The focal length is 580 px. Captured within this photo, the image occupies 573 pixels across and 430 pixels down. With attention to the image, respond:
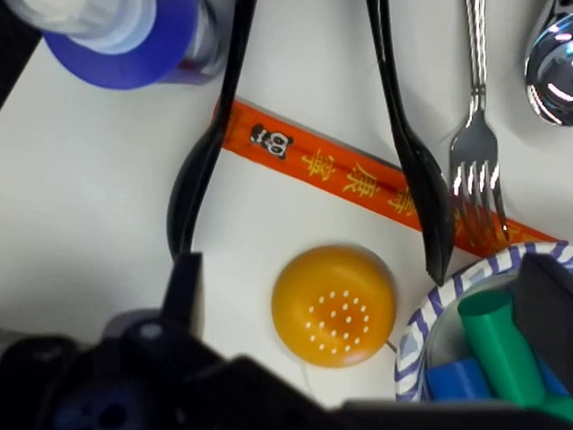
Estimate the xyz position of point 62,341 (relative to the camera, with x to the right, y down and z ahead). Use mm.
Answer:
(-43, 24, 109)

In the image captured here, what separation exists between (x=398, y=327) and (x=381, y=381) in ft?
0.120

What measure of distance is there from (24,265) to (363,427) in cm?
30.4

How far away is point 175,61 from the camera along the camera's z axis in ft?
0.625

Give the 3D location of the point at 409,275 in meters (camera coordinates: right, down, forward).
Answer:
(0.072, 0.036, 0.349)

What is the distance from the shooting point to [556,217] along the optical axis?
0.347 meters

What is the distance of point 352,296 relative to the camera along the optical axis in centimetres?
34.3

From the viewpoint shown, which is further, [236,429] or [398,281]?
[398,281]

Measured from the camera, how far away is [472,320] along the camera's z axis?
34.5 cm

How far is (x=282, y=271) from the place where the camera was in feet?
1.132

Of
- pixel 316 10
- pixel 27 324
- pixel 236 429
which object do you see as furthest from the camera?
pixel 27 324

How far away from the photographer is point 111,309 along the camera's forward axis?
34.9 cm

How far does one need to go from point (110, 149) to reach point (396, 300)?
19.1 centimetres

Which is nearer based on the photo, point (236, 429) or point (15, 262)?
point (236, 429)

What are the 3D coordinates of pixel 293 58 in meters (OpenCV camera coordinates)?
(0.004, -0.086, 0.317)

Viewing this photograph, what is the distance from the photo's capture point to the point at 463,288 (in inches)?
13.39

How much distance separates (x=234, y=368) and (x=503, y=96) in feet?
0.914

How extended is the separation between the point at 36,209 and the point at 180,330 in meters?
0.252

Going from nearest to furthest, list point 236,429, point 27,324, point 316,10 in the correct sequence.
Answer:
1. point 236,429
2. point 316,10
3. point 27,324

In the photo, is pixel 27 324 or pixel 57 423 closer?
pixel 57 423

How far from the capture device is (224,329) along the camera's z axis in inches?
13.92

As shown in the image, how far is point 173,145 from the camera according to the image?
0.326 meters

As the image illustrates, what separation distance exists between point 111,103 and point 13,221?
0.305 feet
